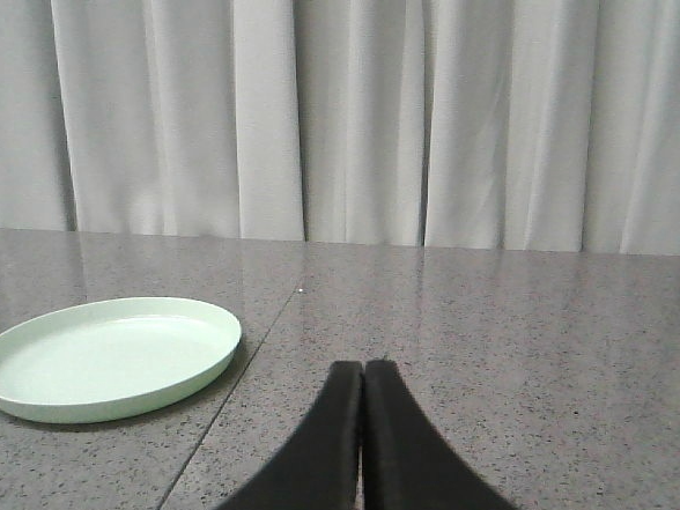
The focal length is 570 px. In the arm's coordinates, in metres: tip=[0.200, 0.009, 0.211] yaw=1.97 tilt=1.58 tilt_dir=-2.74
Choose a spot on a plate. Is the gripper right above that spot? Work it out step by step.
Plate: at (115, 359)
Going straight down, the gripper lands: below the image
Offset right in the image ≈ -0.186 m
Offset up in the image ≈ 0.290 m
Image right, in the arm's axes = (cos(yaw), sin(yaw)) = (cos(1.97), sin(1.97)) = (-0.389, 0.921)
Image up, in the arm's axes = (-sin(yaw), cos(yaw)) = (-0.921, -0.389)
Move = offset right · image right + offset up · image up = -0.186 · (-0.389, 0.921) + 0.290 · (-0.921, -0.389) = (-0.195, -0.284) m
New position = tip + move = (0.200, 0.009) + (-0.195, -0.284) = (0.005, -0.275) m
Distance to move = √((-0.195)² + (-0.284)²) = 0.345 m
Lined up (within 0.02 m)? 0.345 ≥ 0.02, so no
